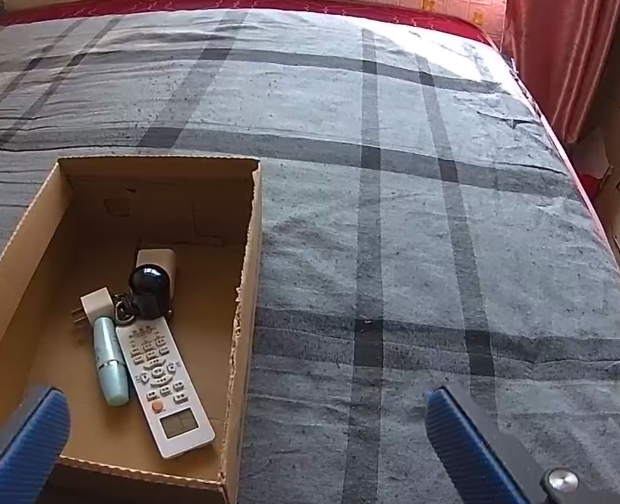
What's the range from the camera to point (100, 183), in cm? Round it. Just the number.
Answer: 42
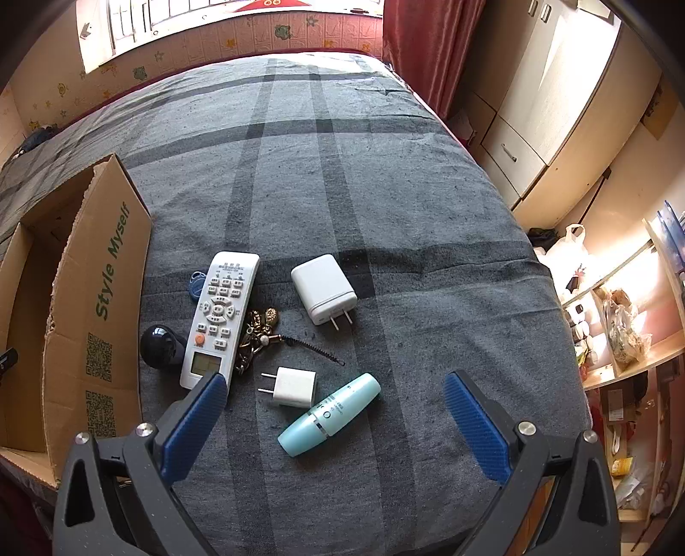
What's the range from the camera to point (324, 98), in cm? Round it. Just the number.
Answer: 44
